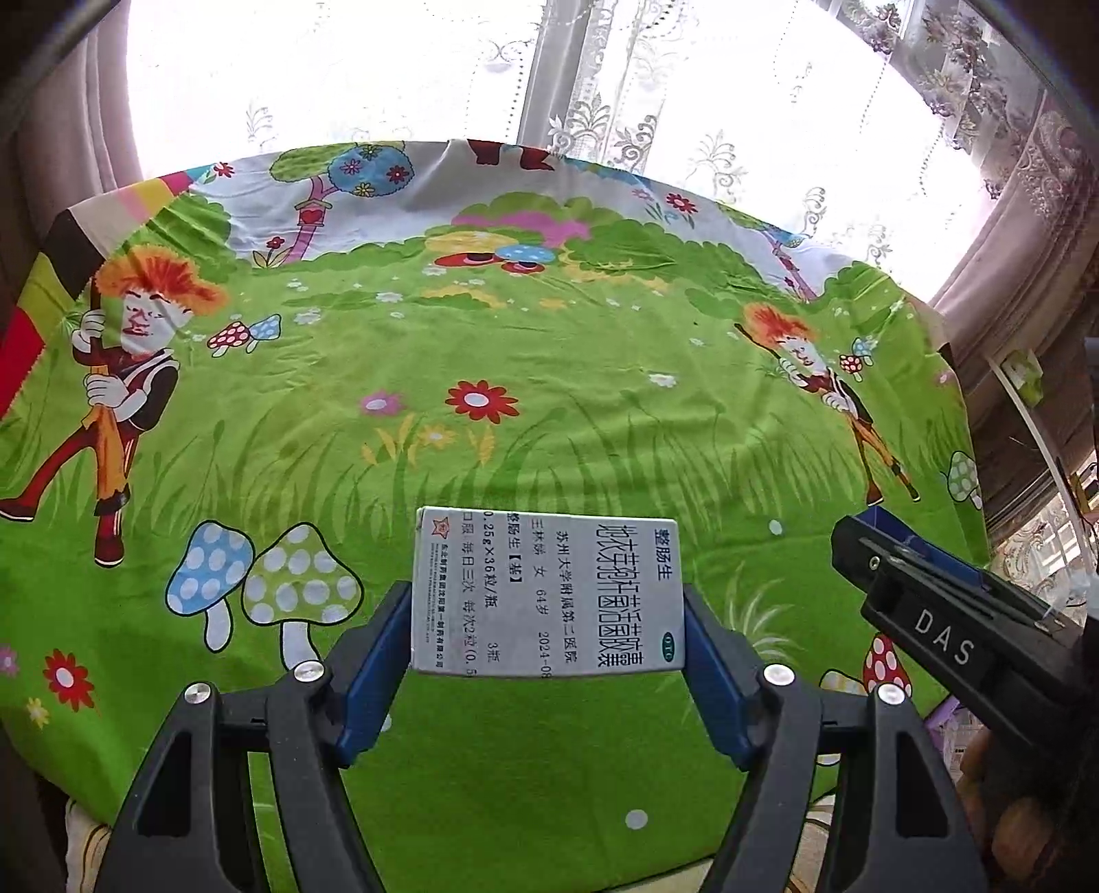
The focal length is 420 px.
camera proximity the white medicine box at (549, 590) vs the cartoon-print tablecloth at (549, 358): the white medicine box
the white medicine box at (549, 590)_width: 0.039 m
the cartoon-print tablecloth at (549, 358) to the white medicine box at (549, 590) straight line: 0.206 m
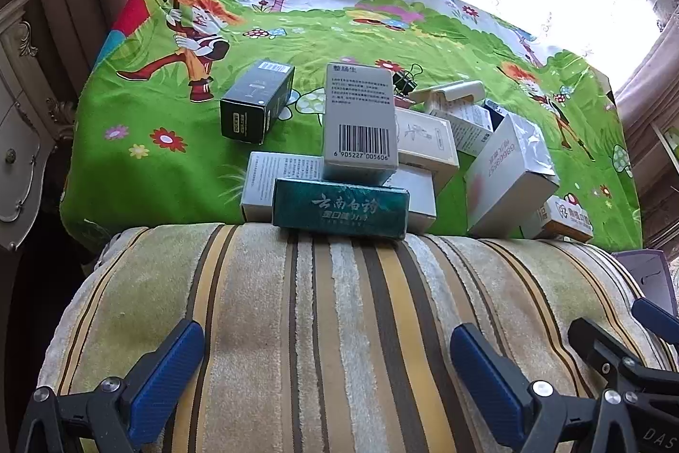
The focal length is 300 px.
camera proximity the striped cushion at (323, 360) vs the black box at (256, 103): the striped cushion
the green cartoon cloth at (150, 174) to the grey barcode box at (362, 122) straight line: 0.167 m
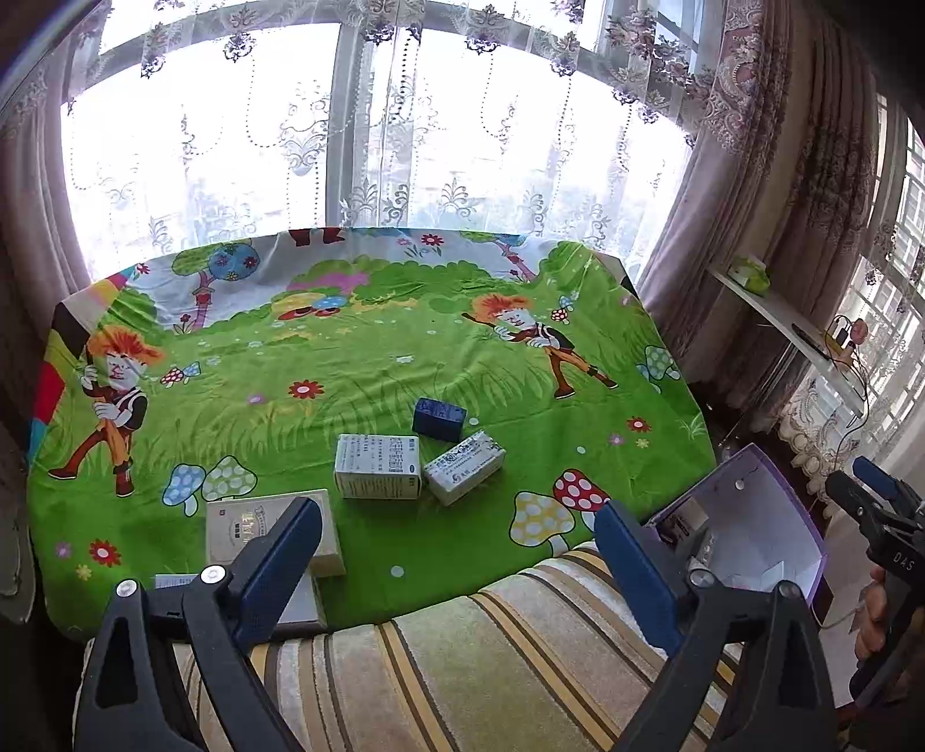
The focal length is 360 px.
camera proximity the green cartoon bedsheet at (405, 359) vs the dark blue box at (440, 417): the dark blue box
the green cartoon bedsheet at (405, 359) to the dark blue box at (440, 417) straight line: 0.130 m
